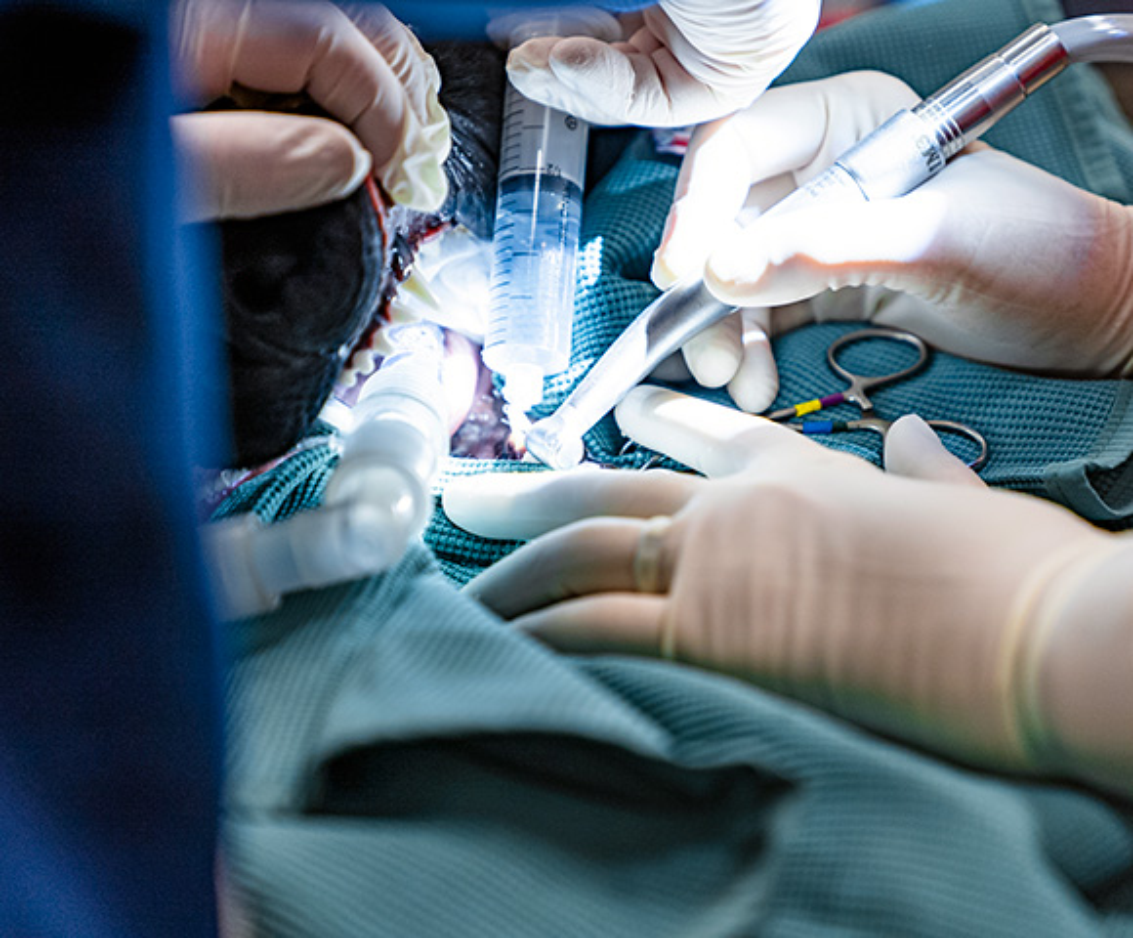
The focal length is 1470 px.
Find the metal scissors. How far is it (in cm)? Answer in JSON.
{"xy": [868, 387], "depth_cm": 33.3}
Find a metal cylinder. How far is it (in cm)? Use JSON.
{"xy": [991, 88], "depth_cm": 31.0}
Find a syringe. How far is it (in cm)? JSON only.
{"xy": [538, 219], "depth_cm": 33.6}
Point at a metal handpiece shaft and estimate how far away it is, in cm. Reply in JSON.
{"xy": [840, 180], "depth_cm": 31.6}
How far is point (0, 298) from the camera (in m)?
0.210
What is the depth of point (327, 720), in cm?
23.0
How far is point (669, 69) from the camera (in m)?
0.315
